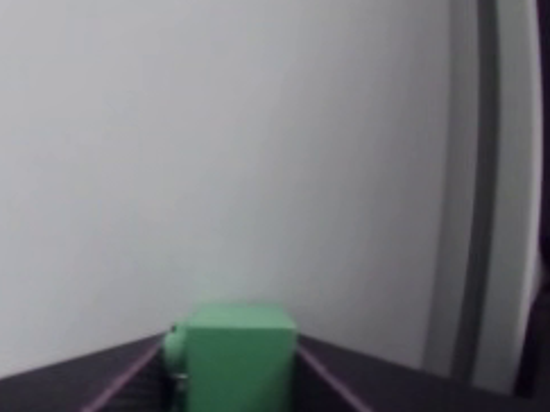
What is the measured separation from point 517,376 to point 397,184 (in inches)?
2.29

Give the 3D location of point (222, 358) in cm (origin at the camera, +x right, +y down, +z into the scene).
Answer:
(-0.9, 2.7, 8.7)

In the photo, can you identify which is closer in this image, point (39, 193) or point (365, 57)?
point (39, 193)

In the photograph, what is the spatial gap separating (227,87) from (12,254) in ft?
0.21

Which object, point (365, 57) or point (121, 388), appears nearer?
point (121, 388)

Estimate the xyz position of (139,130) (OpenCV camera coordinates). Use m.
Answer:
(-0.032, -0.018, 0.116)

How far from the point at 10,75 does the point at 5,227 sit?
3.7cm

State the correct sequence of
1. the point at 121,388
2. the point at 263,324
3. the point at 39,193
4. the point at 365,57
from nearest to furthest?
1. the point at 121,388
2. the point at 263,324
3. the point at 39,193
4. the point at 365,57

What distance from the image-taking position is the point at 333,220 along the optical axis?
0.12 meters

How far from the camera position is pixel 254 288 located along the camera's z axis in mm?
119

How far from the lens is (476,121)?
121 millimetres

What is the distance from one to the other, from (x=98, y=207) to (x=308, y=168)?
5.1 centimetres

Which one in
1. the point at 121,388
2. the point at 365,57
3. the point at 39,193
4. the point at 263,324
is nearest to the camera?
the point at 121,388

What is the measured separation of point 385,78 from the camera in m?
0.13

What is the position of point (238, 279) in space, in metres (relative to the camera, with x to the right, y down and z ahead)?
(-0.008, 0.017, 0.119)

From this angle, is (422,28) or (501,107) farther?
(422,28)

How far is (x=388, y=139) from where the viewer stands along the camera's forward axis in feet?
0.43

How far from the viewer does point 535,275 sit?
9.2cm

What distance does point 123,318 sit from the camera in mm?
112

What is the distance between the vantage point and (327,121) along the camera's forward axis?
12.6 centimetres

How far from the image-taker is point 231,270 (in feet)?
0.39

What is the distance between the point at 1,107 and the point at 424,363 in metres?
0.12

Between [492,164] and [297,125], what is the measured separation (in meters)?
0.05
